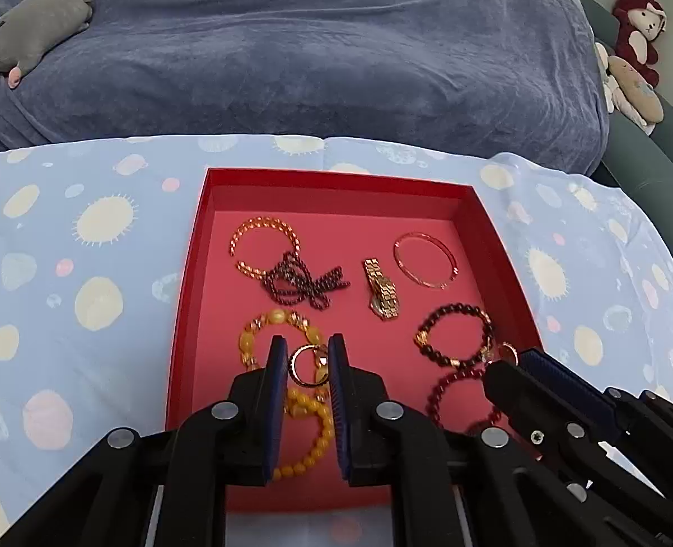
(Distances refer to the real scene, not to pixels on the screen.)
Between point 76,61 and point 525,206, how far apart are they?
0.99 meters

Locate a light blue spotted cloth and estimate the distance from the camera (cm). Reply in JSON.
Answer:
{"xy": [26, 283], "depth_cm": 21.1}

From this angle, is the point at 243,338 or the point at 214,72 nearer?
the point at 243,338

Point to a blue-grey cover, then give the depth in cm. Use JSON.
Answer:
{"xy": [306, 31], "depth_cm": 72.2}

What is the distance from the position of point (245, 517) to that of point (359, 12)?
113.7 cm

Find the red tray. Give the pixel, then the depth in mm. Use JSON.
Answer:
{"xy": [334, 180], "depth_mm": 279}

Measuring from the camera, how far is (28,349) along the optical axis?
0.600ft

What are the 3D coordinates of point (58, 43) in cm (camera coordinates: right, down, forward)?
(-79.7, -66.8, 58.1)

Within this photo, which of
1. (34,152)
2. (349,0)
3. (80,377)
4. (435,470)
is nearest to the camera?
(435,470)

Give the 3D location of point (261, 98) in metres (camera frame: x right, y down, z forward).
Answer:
(-0.160, -0.385, 0.678)

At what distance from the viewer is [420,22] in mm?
849

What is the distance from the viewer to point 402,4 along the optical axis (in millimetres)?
819

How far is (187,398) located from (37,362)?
0.13 m

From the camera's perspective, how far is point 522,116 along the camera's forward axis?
2.616 ft

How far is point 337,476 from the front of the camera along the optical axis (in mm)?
188

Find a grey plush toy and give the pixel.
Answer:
[37, 26]

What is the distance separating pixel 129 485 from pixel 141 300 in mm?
209

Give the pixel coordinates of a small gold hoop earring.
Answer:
(306, 366)

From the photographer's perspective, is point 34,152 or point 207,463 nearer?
point 207,463

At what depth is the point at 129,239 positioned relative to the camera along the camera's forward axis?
259mm

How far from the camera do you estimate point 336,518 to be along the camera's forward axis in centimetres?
17.1

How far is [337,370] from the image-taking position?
3.92 inches
